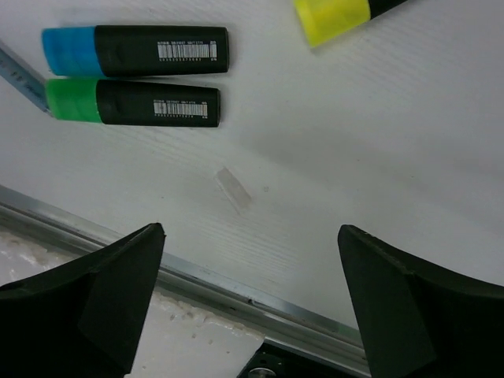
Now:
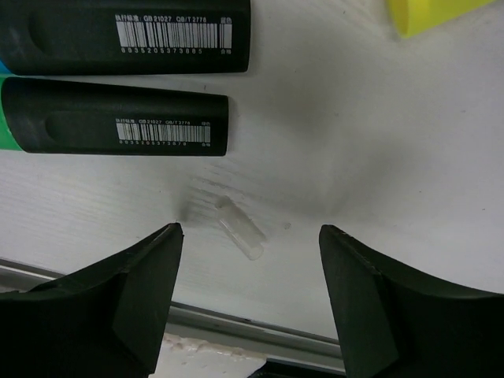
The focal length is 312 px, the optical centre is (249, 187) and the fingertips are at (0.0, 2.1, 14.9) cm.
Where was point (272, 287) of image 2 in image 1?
[260, 250]
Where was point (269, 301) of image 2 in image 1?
[259, 266]
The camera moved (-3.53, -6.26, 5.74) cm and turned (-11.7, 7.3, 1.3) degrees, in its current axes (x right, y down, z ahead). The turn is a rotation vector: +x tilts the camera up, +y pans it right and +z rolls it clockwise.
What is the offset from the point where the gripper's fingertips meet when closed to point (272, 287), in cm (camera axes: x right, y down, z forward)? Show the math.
In image 1: (260, 250)
Lens distortion: small
With the camera's turn undone = (260, 250) rotated by (11.7, -7.3, -1.3) degrees = (221, 186)
Shift in y = 186 - 287 = -101 px
Pixels from centre = 186 - 187 = -1 px
Depth = (focal length × move down - pixels from centre × move ahead) / shift = (312 × (-6.26) - (-1) × 5.74) / (-101) = (-1953.12 - (-5.74)) / (-101) = -1947.38 / (-101) = 19.3 cm
Right of the camera = (x - centre x) × depth / focal length = (272 - 249) × 19.3 / 312 = 1.4 cm
Down from the camera = (y - centre y) × depth / focal length = (287 - 187) × 19.3 / 312 = 6.2 cm
From the fingertips = (right, down, depth) - fingertips = (1.4, 6.2, 19.3) - (0.0, 2.1, 14.9) = (1.4, 4.1, 4.4) cm
Would the fingertips close on that exact spot? no
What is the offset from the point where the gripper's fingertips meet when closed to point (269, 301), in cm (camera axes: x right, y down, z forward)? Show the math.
In image 1: (259, 266)
Lens distortion: small
With the camera's turn undone = (259, 266) rotated by (11.7, -7.3, -1.3) degrees = (220, 201)
Shift in y = 201 - 301 = -100 px
Pixels from centre = 201 - 187 = 14 px
Depth = (focal length × move down - pixels from centre × move ahead) / shift = (312 × (-6.26) - 14 × 5.74) / (-100) = (-1953.12 - 80.36) / (-100) = -2033.48 / (-100) = 20.3 cm
Right of the camera = (x - centre x) × depth / focal length = (269 - 249) × 20.3 / 312 = 1.3 cm
Down from the camera = (y - centre y) × depth / focal length = (301 - 187) × 20.3 / 312 = 7.4 cm
From the fingertips = (right, down, depth) - fingertips = (1.3, 7.4, 20.3) - (0.0, 2.1, 14.9) = (1.3, 5.3, 5.4) cm
Would the fingertips close on that exact spot? no
